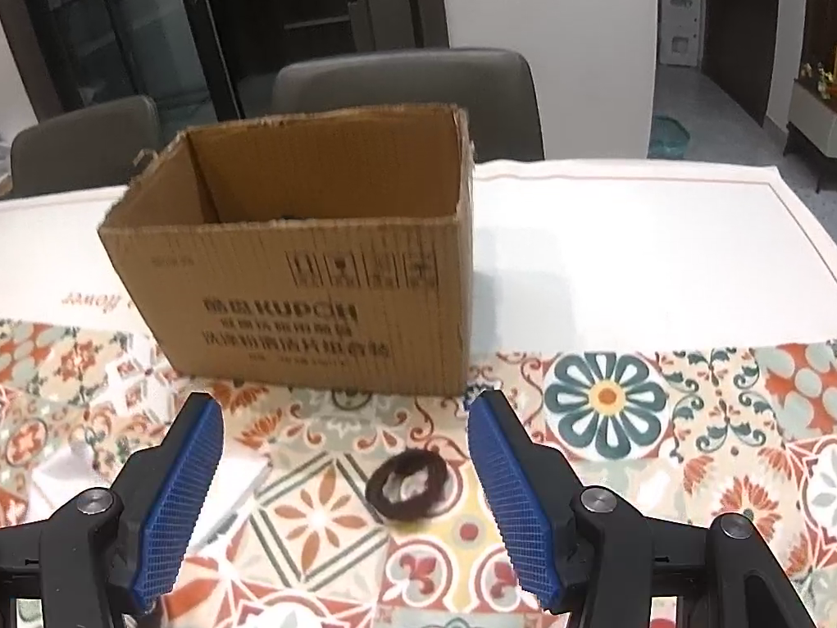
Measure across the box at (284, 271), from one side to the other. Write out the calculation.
True size: about 20.4 cm
Edge pixels: (284, 383), (286, 116)
Size in pixels = sqrt((286 - 284)^2 + (383 - 116)^2) = 267 px
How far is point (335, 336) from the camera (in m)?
0.312
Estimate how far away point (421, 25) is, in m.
1.240
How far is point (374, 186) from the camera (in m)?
0.401
